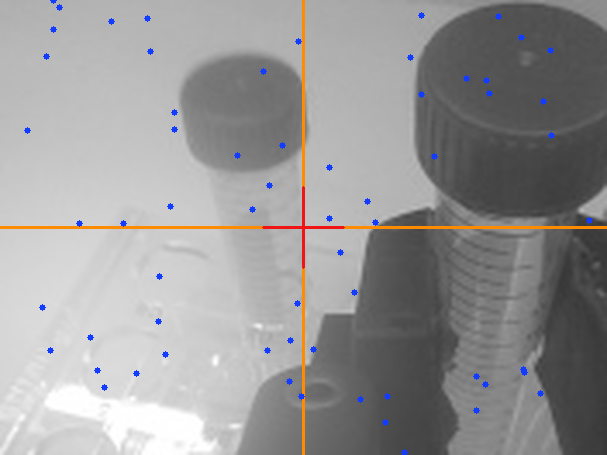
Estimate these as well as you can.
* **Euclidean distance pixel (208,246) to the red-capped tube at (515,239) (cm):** 11.8
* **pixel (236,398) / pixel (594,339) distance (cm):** 9.4
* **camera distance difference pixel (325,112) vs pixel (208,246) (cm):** 13.9
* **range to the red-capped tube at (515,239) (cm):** 7.1
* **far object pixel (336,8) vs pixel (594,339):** pixel (336,8)
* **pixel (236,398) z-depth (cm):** 15.4
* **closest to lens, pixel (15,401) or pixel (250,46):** pixel (15,401)
